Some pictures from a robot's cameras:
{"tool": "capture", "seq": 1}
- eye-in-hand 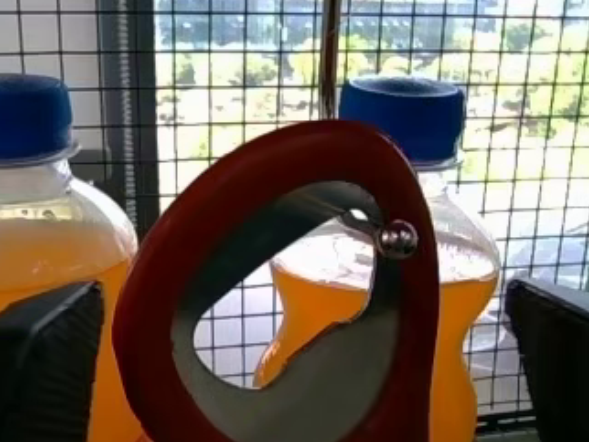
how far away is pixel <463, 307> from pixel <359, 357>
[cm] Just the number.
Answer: 9.1
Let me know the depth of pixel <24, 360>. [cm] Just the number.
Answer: 7.1
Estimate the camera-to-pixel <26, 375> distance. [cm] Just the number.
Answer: 6.9
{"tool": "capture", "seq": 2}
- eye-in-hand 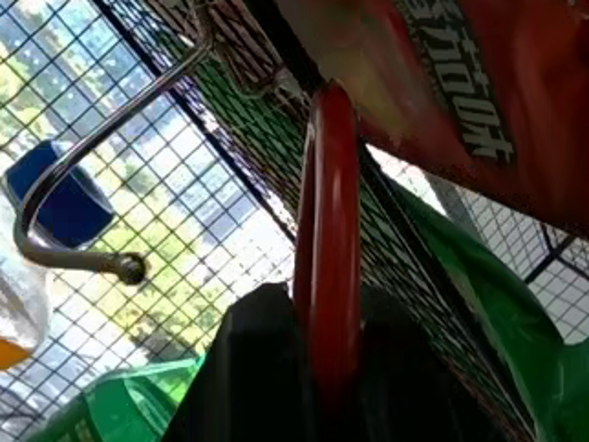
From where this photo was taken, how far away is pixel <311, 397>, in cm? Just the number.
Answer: 7.1
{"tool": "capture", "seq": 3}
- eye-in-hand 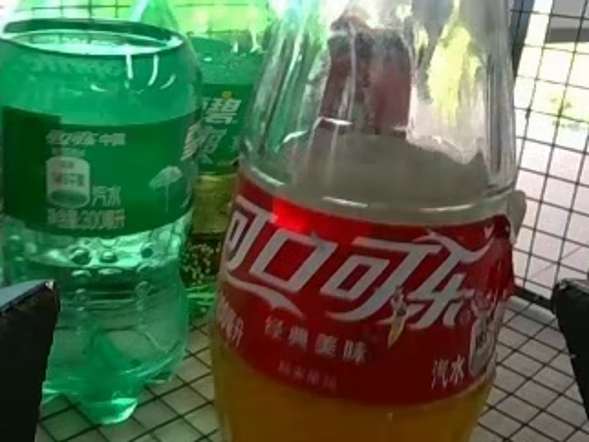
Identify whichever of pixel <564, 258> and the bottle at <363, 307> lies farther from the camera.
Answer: pixel <564, 258>
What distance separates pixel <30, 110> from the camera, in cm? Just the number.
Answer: 17.8
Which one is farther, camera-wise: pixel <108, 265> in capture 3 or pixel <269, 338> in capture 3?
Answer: pixel <108, 265> in capture 3
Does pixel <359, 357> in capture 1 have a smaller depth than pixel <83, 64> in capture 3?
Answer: yes
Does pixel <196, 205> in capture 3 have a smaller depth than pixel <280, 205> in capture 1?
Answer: no
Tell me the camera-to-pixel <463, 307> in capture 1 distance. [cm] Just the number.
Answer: 18.9
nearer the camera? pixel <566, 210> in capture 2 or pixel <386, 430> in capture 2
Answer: pixel <386, 430> in capture 2
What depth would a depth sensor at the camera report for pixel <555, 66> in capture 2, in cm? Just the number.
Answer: 10.0
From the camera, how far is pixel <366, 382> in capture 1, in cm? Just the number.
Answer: 10.3
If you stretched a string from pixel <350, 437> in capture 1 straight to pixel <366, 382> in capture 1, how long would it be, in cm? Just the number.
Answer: 0.8
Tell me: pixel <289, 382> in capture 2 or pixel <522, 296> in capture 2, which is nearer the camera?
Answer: pixel <289, 382> in capture 2
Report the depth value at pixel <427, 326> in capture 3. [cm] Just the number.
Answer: 11.5
